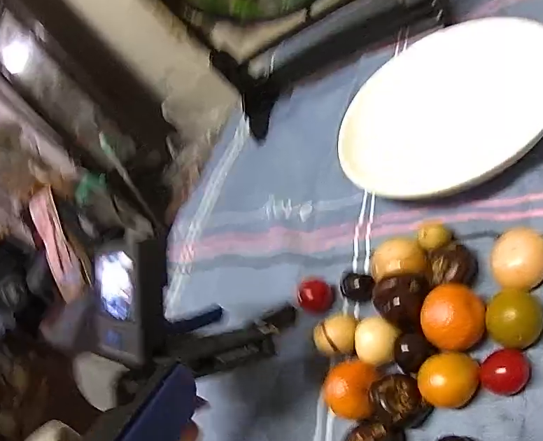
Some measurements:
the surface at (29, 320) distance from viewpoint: 10.5 feet
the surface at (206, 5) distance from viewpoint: 1.9 feet
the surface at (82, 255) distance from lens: 6.7 feet
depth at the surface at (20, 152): 7.0 feet
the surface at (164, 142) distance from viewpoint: 5.8 feet
